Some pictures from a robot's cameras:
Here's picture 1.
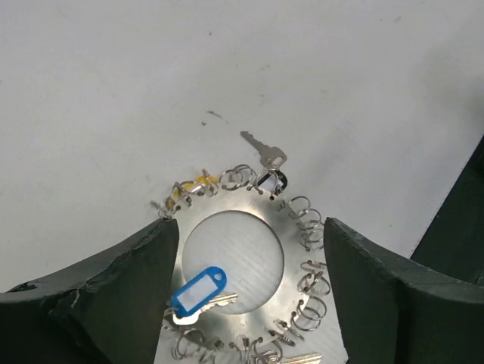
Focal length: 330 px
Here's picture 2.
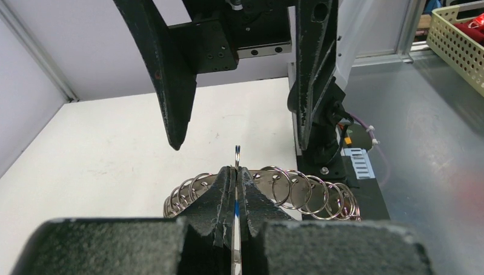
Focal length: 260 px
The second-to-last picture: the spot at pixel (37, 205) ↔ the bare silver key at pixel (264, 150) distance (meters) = 0.208
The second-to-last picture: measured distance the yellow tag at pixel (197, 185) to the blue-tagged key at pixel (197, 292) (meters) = 0.095
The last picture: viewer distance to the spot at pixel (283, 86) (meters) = 0.666
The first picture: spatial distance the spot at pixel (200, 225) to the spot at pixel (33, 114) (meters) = 0.196
